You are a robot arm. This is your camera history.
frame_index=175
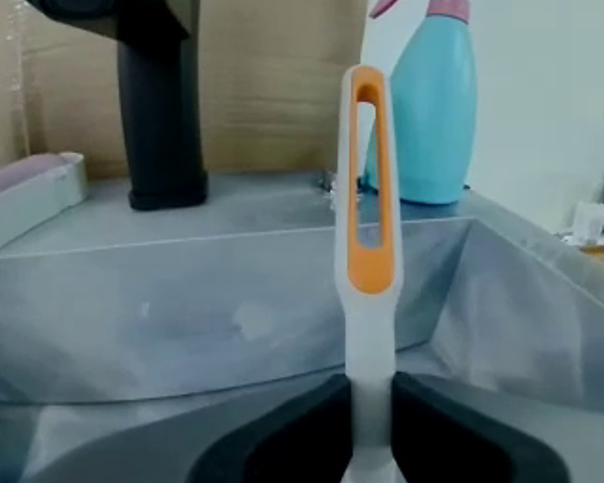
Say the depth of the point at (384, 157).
4.6 inches
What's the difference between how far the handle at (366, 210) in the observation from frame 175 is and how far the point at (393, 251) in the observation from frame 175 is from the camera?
2.8 inches
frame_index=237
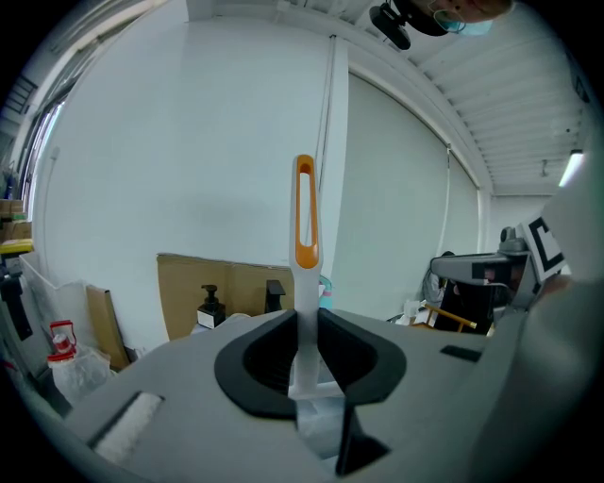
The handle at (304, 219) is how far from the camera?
21.4 inches
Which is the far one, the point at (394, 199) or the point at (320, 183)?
the point at (394, 199)
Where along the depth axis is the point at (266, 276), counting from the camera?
19.7 inches
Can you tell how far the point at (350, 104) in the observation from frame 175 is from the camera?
4.9 inches
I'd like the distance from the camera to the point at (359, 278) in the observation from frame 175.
4.2 inches
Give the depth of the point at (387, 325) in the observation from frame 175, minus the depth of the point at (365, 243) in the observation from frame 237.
-29.2 inches
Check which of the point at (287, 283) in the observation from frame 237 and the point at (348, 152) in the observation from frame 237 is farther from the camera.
the point at (348, 152) in the observation from frame 237
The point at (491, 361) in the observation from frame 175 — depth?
6.4 inches
